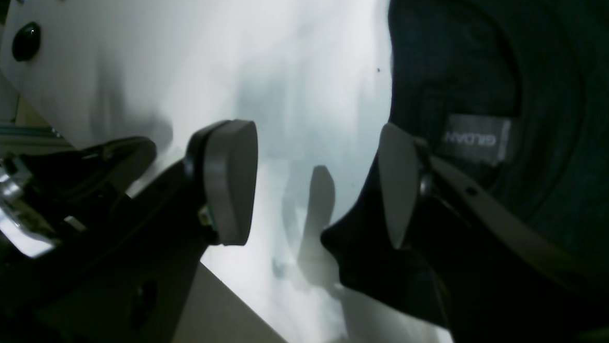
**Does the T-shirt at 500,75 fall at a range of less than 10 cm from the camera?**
No.

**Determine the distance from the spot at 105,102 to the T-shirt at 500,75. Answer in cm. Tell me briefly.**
approx 47.3 cm

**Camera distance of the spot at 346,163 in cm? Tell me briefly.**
Depth: 22.1 cm.

